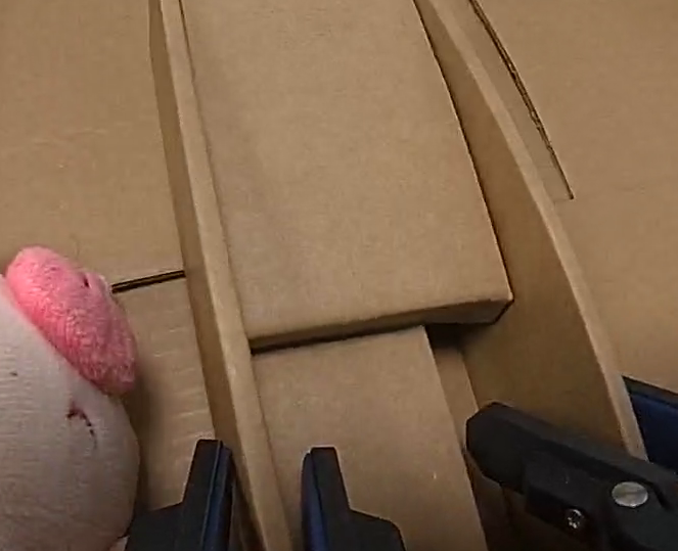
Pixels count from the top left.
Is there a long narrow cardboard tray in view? yes
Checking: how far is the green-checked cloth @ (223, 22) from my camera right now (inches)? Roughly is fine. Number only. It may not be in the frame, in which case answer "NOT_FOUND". NOT_FOUND
